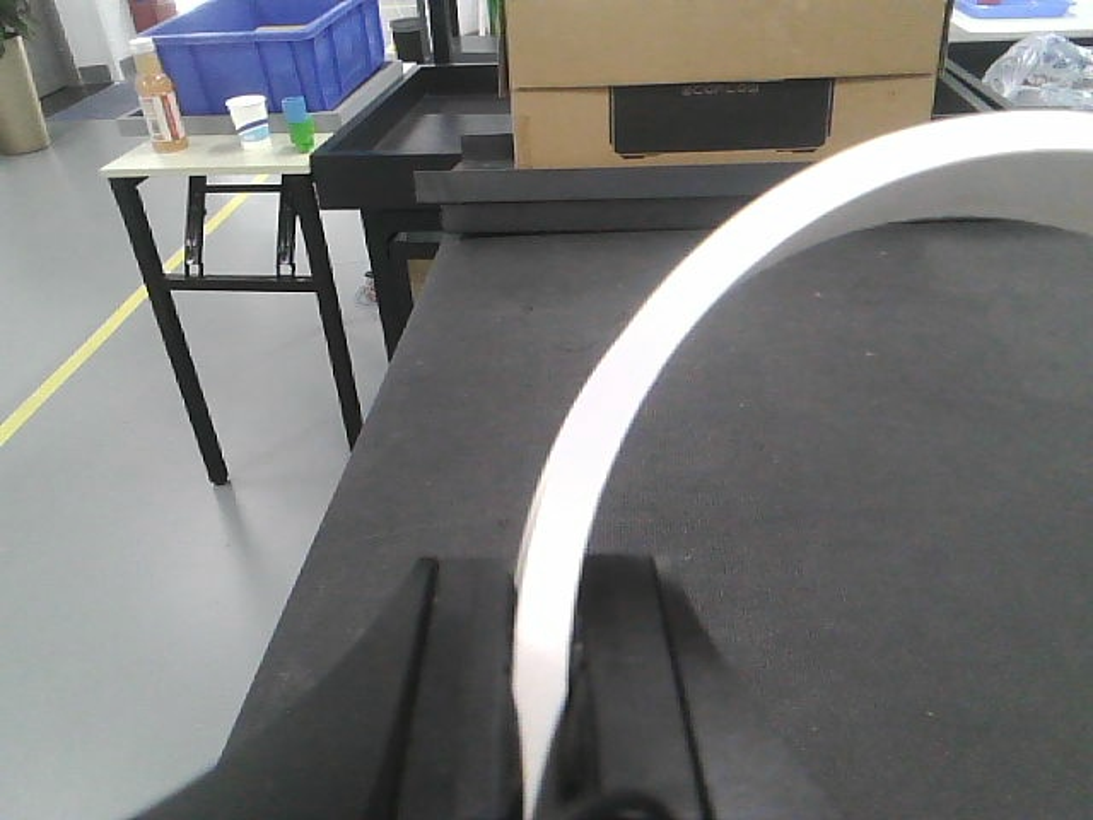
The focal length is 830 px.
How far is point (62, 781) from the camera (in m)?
1.26
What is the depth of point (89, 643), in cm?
149.5
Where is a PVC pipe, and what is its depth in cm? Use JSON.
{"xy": [572, 477], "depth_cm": 10.4}
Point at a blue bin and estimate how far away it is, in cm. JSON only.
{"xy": [308, 62], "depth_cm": 151.3}
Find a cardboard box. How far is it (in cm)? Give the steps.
Pixel: (716, 52)
Edges: (511, 83), (935, 83)
Span in the image = 935 − 511 = 424 px
Actual span ≈ 45.7 cm
Distance from the camera = focal length × actual span ÷ span in the image = 830 × 45.7 ÷ 424 = 89.5 cm
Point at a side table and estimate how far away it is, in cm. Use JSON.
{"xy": [169, 161], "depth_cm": 148.2}
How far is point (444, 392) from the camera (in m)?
0.73
